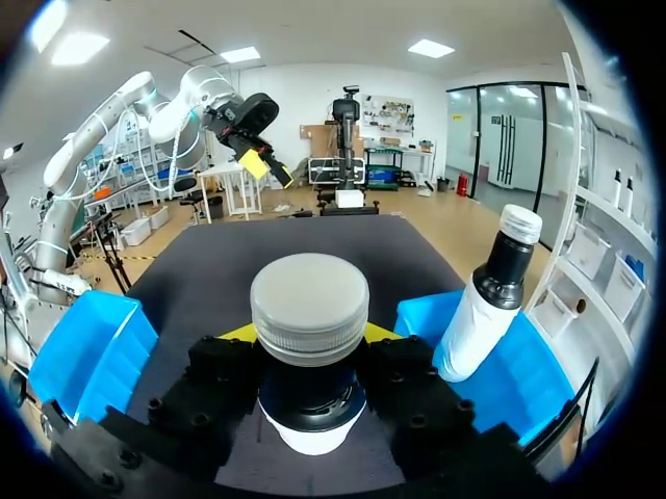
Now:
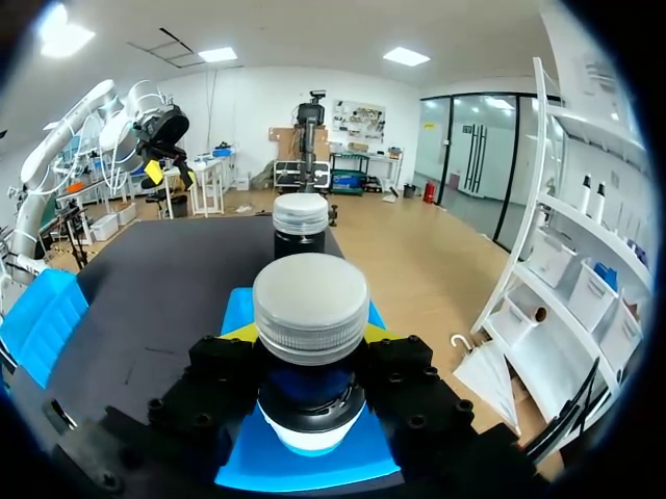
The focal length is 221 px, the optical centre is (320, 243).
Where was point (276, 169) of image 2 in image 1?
[311, 167]
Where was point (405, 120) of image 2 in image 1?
[433, 112]
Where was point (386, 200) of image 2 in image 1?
[421, 194]
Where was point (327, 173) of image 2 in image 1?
[362, 168]
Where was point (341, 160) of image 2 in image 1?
[375, 155]
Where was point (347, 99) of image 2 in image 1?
[375, 93]
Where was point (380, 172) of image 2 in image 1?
[413, 166]
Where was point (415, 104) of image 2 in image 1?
[442, 96]
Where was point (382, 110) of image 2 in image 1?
[410, 103]
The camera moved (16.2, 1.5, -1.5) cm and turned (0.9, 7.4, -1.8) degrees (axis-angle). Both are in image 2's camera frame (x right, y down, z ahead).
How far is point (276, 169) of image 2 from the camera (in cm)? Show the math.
In image 1: (311, 167)
Lens distortion: small
Corrected for the turn = (311, 167) rotated by (-0.9, -7.4, 1.8) degrees = (285, 169)
Shift in x = 285 − 276 = 9 px, too small to triangulate
Estimated depth ≈ 347.6 cm
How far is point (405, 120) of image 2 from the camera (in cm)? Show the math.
In image 1: (433, 112)
Lens distortion: too large to triangulate
Estimated depth ≈ 397.5 cm
